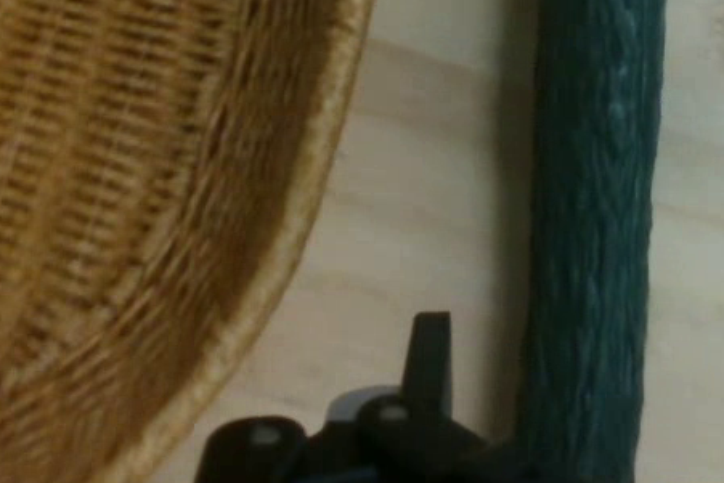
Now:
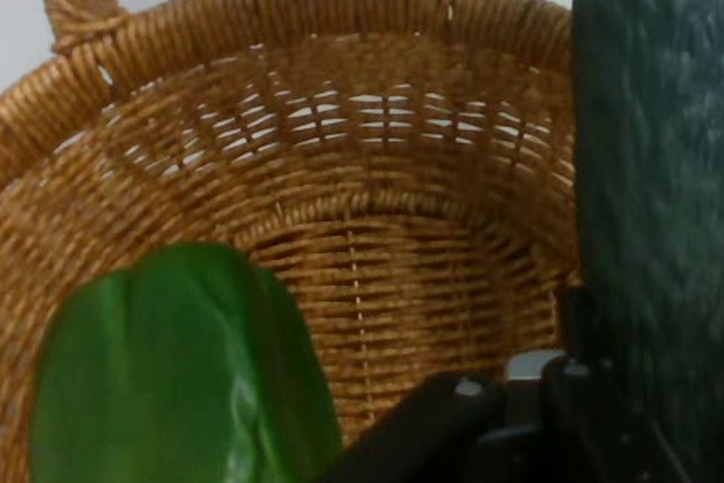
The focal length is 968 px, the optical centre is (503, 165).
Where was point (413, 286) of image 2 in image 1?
out of view
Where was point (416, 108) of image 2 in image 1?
out of view
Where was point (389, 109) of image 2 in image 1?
out of view
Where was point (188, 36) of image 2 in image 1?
out of view
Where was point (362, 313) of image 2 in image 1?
out of view
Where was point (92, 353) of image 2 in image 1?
out of view
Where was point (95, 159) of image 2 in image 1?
out of view
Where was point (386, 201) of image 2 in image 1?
out of view
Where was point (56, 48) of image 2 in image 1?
out of view
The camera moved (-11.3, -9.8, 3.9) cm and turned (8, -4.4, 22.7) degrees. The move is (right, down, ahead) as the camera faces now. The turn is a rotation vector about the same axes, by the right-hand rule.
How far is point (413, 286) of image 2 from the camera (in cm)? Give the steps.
Match in image 1: out of view, so can't triangulate
Depth ≈ 30.4 cm
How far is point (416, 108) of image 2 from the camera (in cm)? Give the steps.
Match in image 1: out of view, so can't triangulate
Depth ≈ 30.0 cm
